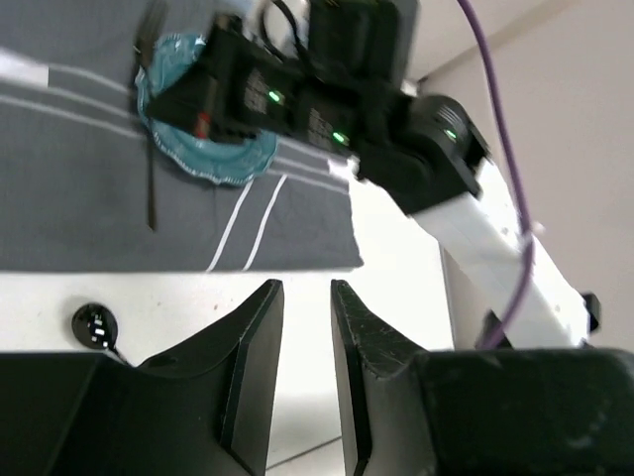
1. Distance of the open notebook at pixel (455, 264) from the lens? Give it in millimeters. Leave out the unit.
Not found.
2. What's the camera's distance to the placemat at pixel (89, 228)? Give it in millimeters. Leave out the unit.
396
